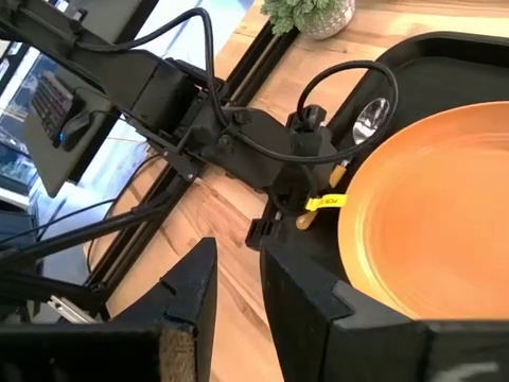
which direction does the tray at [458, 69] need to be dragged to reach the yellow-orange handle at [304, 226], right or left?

Left.

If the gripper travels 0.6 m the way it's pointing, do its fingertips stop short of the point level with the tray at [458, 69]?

No.

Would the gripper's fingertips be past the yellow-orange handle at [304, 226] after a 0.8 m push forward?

Yes.

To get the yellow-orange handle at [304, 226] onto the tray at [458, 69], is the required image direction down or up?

Up.

